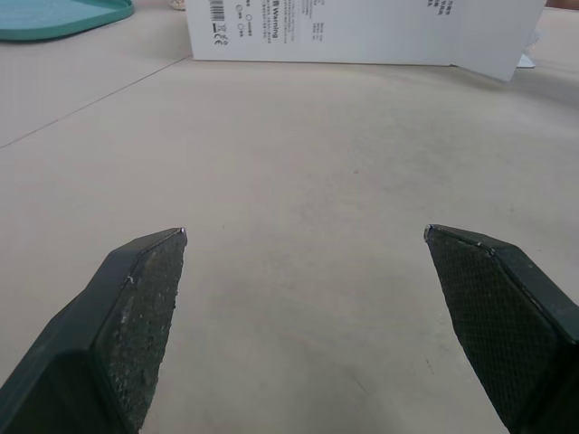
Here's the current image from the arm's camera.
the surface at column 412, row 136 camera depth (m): 0.237
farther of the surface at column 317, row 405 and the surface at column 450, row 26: surface at column 450, row 26
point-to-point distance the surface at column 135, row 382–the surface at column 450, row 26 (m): 0.328
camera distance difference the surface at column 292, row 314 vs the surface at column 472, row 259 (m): 0.055
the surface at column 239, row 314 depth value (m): 0.133
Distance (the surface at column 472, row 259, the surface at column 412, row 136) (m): 0.175
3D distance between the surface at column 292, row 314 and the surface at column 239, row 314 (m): 0.020
